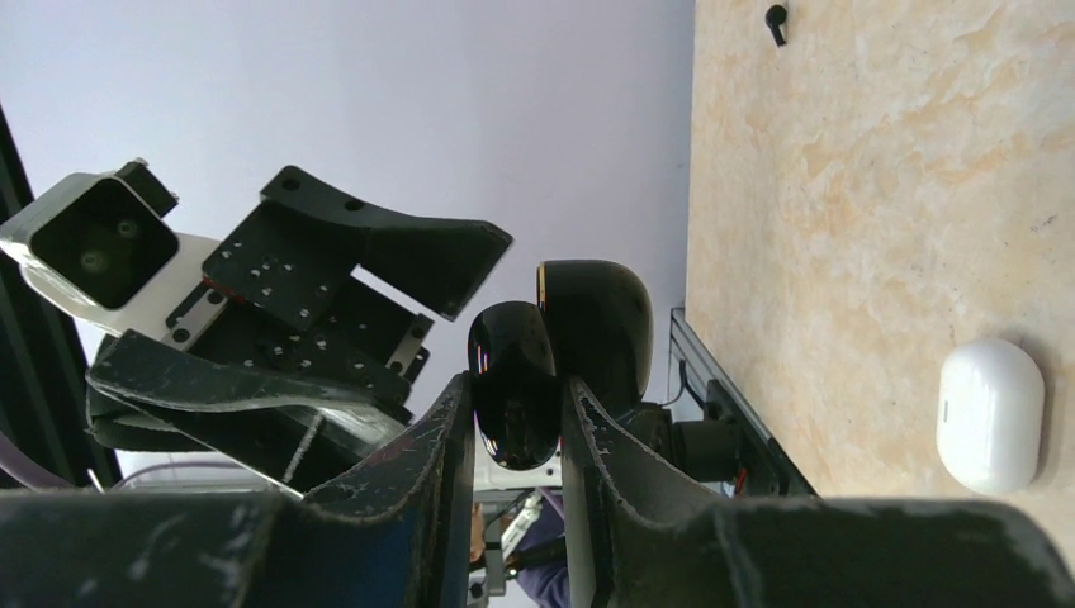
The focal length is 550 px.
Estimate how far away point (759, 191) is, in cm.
49.4
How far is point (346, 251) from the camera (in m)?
0.237
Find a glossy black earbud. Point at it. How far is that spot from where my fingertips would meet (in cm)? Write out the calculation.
Where the fingertips would meet: pixel (523, 383), depth ≈ 14.9 cm
Glossy black earbud: pixel (508, 348), depth ≈ 12.5 cm
Forward = object depth - fingertip depth = 12.5 - 14.9 = -2.4 cm
Right of the fingertips ≈ -0.3 cm
Down from the fingertips ≈ -1.1 cm
Straight-line distance = sqrt(forward^2 + right^2 + down^2) = sqrt((-2.4)^2 + (-0.3)^2 + (-1.1)^2) = 2.7 cm
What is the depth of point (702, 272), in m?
0.683
